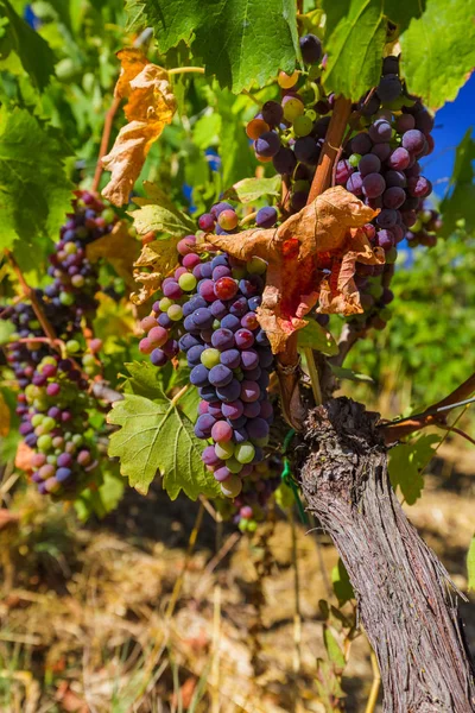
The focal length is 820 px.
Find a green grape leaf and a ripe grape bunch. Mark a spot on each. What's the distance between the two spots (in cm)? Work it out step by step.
Green grape leaf: pixel (158, 447), depth ≈ 58.7 cm
Ripe grape bunch: pixel (219, 349), depth ≈ 52.3 cm
Offset in the image plane ≈ 8.3 cm
Depth offset = 58.7 − 52.3 = 6.4 cm
Distance = √(offset in the image plane² + depth offset²) = √(8.3² + 6.4²) = 10.5 cm
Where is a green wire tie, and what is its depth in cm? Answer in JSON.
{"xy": [290, 478], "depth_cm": 63.5}
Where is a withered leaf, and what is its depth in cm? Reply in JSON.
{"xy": [303, 260], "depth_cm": 51.7}
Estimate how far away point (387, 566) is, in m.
0.500
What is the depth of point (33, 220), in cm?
72.4
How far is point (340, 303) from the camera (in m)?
0.501
